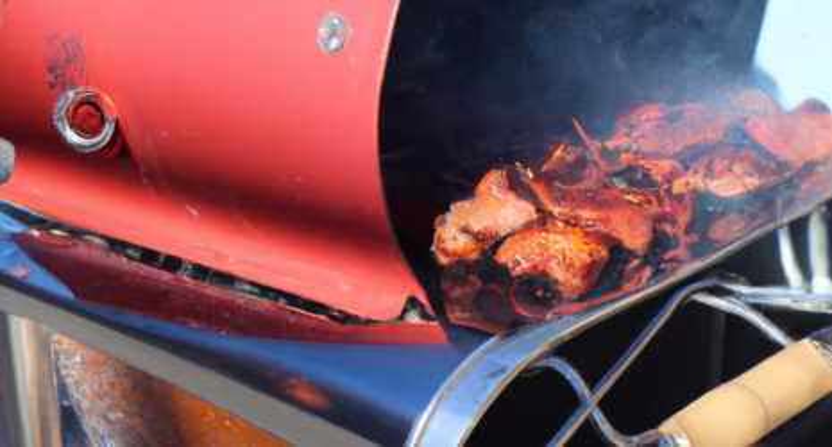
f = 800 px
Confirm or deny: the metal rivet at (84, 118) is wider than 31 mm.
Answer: yes
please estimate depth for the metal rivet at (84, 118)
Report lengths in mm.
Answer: 553
